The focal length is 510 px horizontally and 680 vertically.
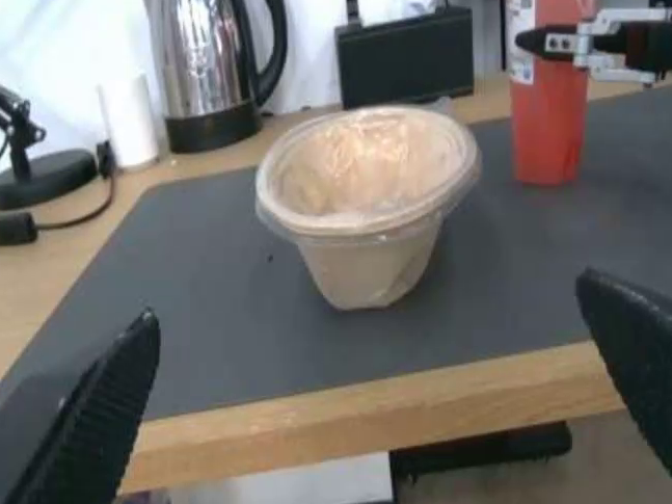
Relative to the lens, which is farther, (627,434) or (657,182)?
(627,434)

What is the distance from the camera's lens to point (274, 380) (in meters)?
0.29

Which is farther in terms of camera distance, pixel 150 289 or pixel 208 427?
pixel 150 289

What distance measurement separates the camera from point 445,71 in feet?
2.52

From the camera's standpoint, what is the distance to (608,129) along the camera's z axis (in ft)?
1.78

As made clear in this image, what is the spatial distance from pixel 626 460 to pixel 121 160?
129.2 centimetres

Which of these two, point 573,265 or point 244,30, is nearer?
point 573,265

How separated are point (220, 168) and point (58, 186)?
236 mm

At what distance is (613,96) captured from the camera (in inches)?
25.24

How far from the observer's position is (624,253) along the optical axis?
33.9cm

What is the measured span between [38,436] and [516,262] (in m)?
0.33

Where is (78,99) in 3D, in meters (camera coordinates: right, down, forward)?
(-0.465, -0.206, 0.892)

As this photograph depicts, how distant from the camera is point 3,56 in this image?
87.1cm

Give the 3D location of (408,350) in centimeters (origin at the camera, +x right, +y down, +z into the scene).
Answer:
(4.2, 4.4, 29.4)

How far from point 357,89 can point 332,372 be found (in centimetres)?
53.2

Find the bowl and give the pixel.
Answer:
(366, 197)

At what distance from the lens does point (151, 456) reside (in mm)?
261

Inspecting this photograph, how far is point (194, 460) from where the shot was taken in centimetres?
26.2
